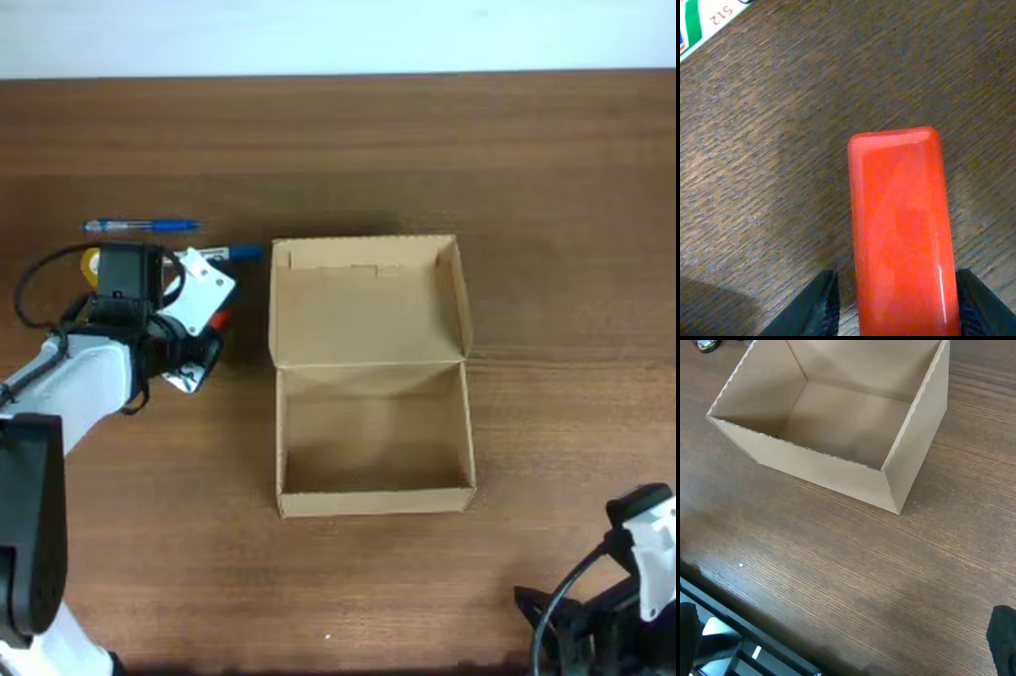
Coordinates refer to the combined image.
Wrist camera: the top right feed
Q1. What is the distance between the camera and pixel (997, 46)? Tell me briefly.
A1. Roughly 97 mm from the viewpoint.

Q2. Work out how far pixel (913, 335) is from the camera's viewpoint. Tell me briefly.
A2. It's about 67 mm away.

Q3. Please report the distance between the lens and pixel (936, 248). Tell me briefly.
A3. Roughly 69 mm.

